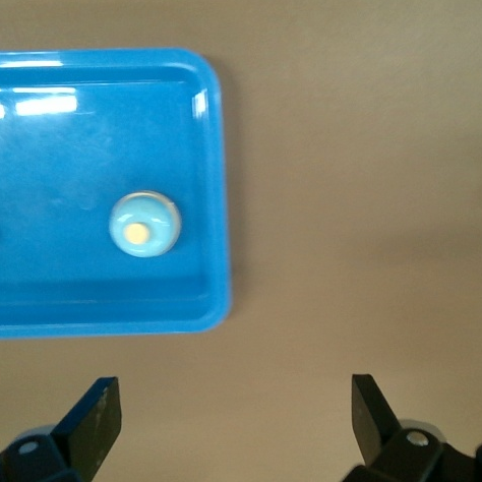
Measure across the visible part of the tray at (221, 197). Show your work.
Real span ~ 26.5 cm
Opposite edges: (78, 51), (83, 334)
Span in the image = sqrt((83 - 78)**2 + (334 - 51)**2) = 283 px
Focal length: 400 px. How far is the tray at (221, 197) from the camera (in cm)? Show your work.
Distance = focal length * real span / span in the image = 400 * 26.5 / 283 = 37.5 cm
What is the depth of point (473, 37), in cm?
35.6
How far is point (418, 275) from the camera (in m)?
0.422
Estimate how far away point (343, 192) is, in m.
0.394
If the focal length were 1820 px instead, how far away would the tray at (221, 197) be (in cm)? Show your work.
Distance = focal length * real span / span in the image = 1820 * 26.5 / 283 = 170.4 cm
